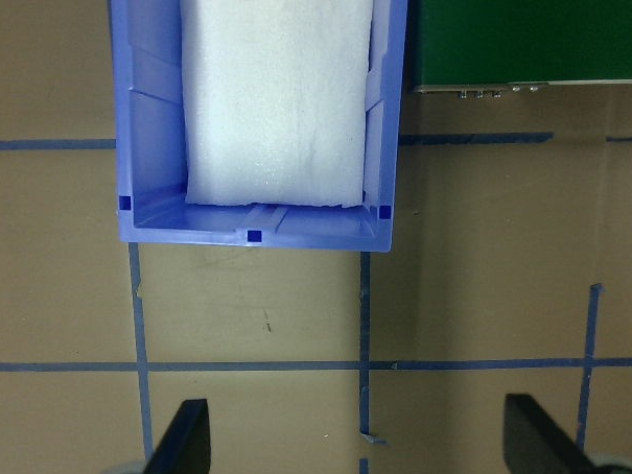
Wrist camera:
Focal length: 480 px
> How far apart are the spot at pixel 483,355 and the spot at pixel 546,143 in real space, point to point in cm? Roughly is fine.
23 centimeters
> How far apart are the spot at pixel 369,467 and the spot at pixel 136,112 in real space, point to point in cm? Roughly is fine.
45 centimeters
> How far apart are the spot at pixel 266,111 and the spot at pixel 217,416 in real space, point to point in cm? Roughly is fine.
34 centimeters
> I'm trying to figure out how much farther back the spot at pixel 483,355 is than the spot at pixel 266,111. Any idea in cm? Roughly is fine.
8 centimeters
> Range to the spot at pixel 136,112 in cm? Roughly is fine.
36 centimeters
